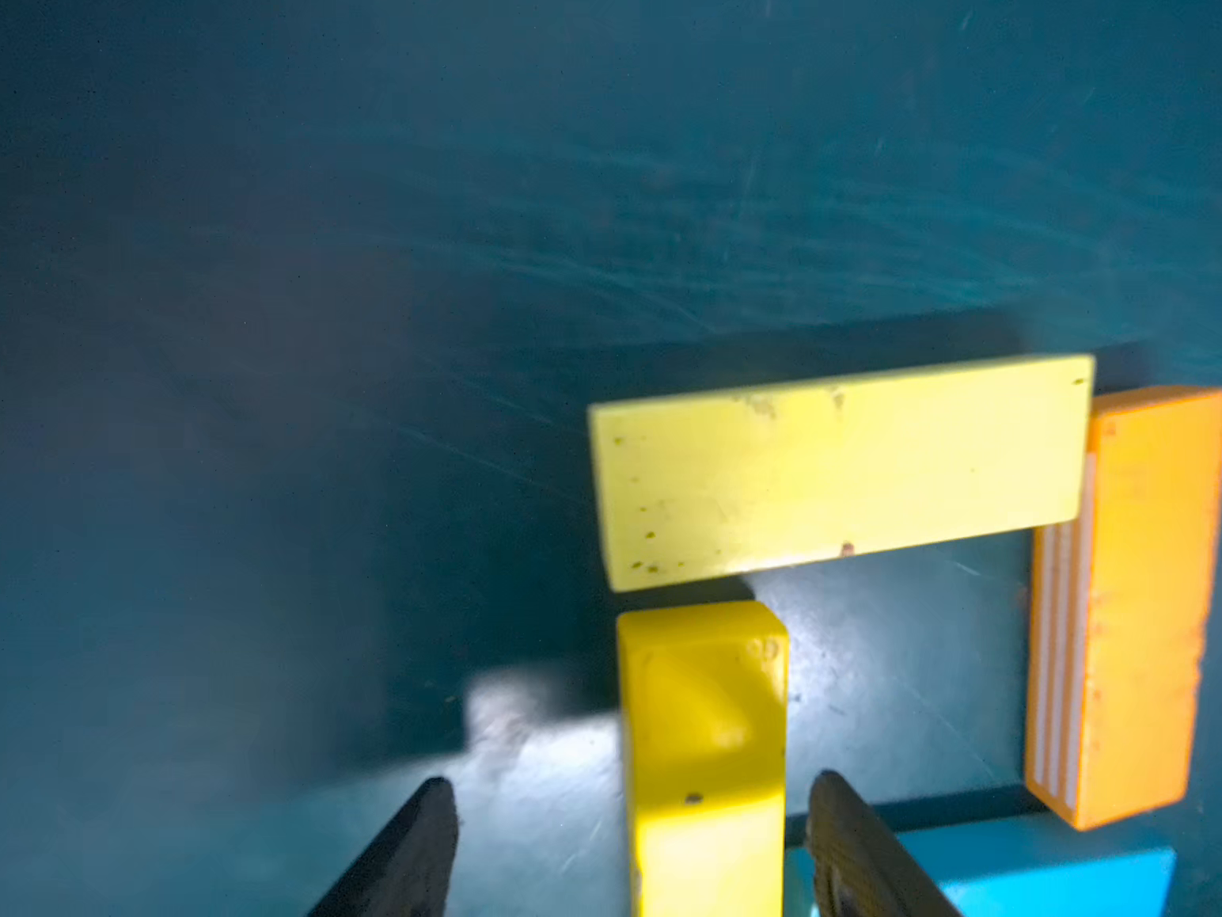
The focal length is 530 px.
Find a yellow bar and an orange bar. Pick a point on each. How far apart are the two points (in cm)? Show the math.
Yellow bar: pixel (791, 473), depth ≈ 9.2 cm
Orange bar: pixel (1123, 578), depth ≈ 10.6 cm
Difference in the image plane ≈ 7.4 cm
Depth difference = 10.6 − 9.2 = 1.4 cm
Total distance = √(difference in the image plane² + depth difference²) = √(7.4² + 1.4²) = 7.5 cm
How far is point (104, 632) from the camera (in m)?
0.092
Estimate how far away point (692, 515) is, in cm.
9.1
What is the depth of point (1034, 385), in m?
0.096
